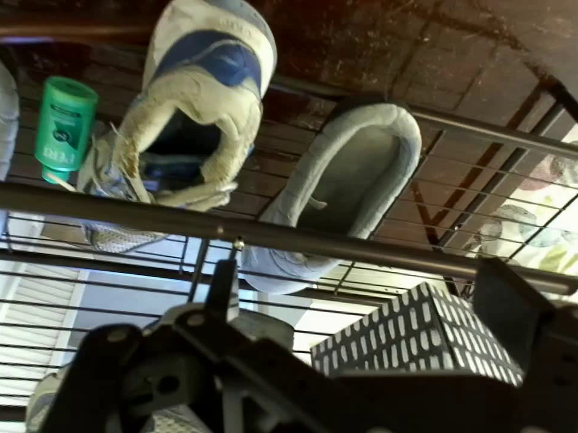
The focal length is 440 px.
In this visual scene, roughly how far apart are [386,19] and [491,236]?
1.007 m

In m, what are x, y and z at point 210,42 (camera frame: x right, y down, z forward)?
(-0.047, -0.103, 0.263)

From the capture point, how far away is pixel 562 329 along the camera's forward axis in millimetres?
109

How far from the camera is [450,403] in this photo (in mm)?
88

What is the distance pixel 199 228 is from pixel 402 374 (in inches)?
5.79

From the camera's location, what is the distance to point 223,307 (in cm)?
12.4

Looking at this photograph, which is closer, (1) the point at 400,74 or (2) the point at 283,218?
(2) the point at 283,218

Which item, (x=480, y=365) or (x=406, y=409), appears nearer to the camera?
(x=406, y=409)

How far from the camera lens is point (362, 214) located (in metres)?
0.396

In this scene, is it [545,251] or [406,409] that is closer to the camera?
[406,409]

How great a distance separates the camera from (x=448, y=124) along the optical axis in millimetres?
408

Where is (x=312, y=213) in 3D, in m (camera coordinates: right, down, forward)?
(0.022, -0.002, 0.414)

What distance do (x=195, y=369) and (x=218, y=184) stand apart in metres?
0.209

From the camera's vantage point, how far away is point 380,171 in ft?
1.265

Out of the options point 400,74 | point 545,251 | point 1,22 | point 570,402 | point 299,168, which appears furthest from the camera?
point 545,251

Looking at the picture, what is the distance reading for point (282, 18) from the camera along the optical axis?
1.548ft

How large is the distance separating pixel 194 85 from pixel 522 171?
54.1 cm

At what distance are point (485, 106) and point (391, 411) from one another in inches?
22.05

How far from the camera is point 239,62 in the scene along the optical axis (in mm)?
265

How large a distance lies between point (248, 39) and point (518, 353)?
0.780 ft

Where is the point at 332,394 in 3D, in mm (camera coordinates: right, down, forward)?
(8, 32, 80)

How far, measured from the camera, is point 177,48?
0.906 feet

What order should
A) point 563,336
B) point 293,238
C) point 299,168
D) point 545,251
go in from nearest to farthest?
point 563,336 < point 293,238 < point 299,168 < point 545,251
